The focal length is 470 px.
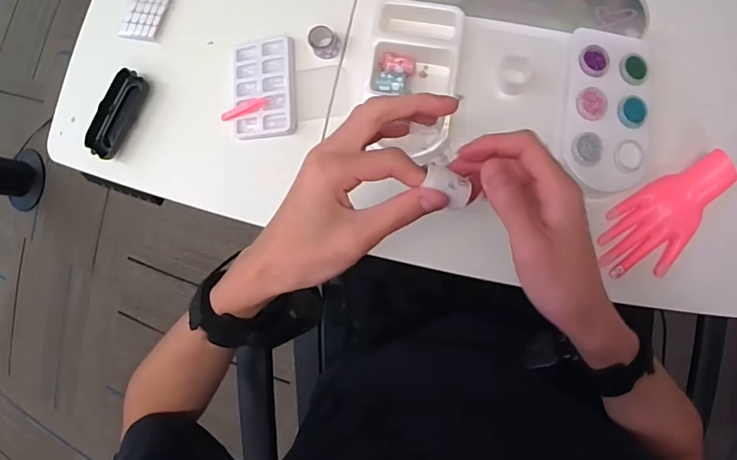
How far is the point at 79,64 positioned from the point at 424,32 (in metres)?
0.47

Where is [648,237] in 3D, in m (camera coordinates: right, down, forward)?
(0.290, 0.020, 0.426)

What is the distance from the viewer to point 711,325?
443mm

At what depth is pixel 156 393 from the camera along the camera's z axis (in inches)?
14.03

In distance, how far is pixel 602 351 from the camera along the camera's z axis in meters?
0.29

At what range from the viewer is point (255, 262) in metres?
0.31

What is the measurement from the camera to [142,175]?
1.735ft

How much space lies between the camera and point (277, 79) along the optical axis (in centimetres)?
48.1

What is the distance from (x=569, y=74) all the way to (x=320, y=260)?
11.66 inches

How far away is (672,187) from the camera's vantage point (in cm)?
40.5

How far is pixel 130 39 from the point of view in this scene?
20.55 inches

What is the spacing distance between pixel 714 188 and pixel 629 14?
19.5cm

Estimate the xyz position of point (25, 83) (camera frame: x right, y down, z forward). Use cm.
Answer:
(-146.8, -56.9, 154.5)

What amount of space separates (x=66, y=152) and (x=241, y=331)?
41.4cm

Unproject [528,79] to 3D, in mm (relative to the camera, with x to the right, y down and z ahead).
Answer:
(153, -135, 407)

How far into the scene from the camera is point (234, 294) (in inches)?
12.65
